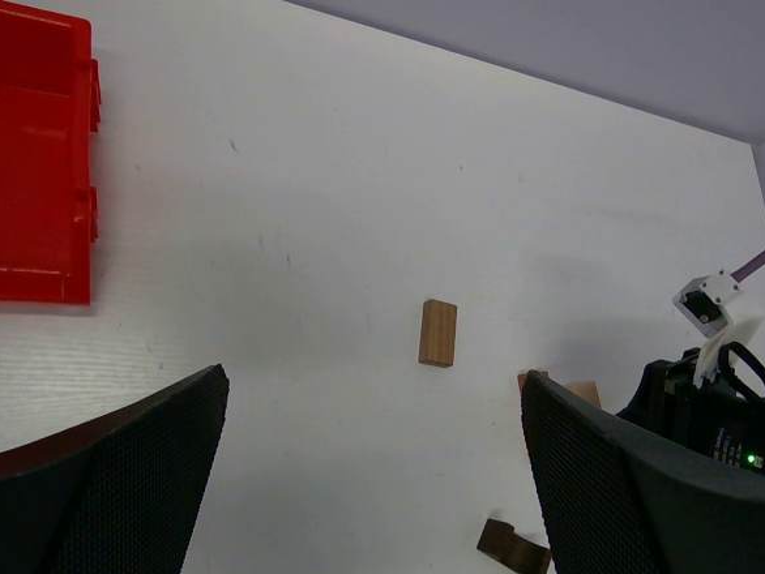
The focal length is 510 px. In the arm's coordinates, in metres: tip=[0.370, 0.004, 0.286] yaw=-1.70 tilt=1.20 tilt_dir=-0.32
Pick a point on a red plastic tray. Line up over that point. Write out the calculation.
Red plastic tray: at (28, 157)
Where the gripper would land: (226, 427)
Error right in the image ≈ -0.160 m
Error up in the image ≈ 0.186 m
Image right, in the arm's axes = (cos(yaw), sin(yaw)) = (cos(-1.70), sin(-1.70)) = (-0.129, -0.992)
Image up, in the arm's axes = (-sin(yaw), cos(yaw)) = (0.992, -0.129)
Move = error right × image right + error up × image up = -0.160 × (-0.129, -0.992) + 0.186 × (0.992, -0.129) = (0.205, 0.135) m
Target = tip + move = (0.370, 0.004) + (0.205, 0.135) = (0.575, 0.139) m
Length of the move = √(0.205² + 0.135²) = 0.245 m
Lined up to begin with (within 0.02 m)? 0.245 ≥ 0.02, so no
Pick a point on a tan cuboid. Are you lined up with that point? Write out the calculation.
Tan cuboid: at (437, 333)
Where the gripper would land: (226, 427)
Error right in the image ≈ 0.181 m
Error up in the image ≈ 0.093 m
Image right, in the arm's axes = (cos(yaw), sin(yaw)) = (cos(-1.70), sin(-1.70)) = (-0.129, -0.992)
Image up, in the arm's axes = (-sin(yaw), cos(yaw)) = (0.992, -0.129)
Move = error right × image right + error up × image up = 0.181 × (-0.129, -0.992) + 0.093 × (0.992, -0.129) = (0.069, -0.192) m
Target = tip + move = (0.370, 0.004) + (0.069, -0.192) = (0.439, -0.188) m
Length of the move = √(0.069² + (-0.192)²) = 0.204 m
Lined up (within 0.02 m)? 0.204 ≥ 0.02, so no
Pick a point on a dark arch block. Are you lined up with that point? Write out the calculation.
Dark arch block: at (515, 549)
Where the gripper would land: (226, 427)
Error right in the image ≈ 0.264 m
Error up in the image ≈ -0.102 m
Image right, in the arm's axes = (cos(yaw), sin(yaw)) = (cos(-1.70), sin(-1.70)) = (-0.129, -0.992)
Image up, in the arm's axes = (-sin(yaw), cos(yaw)) = (0.992, -0.129)
Move = error right × image right + error up × image up = 0.264 × (-0.129, -0.992) + (-0.102) × (0.992, -0.129) = (-0.135, -0.249) m
Target = tip + move = (0.370, 0.004) + (-0.135, -0.249) = (0.235, -0.245) m
Length of the move = √((-0.135)² + (-0.249)²) = 0.283 m
Lined up (within 0.02 m)? 0.283 ≥ 0.02, so no
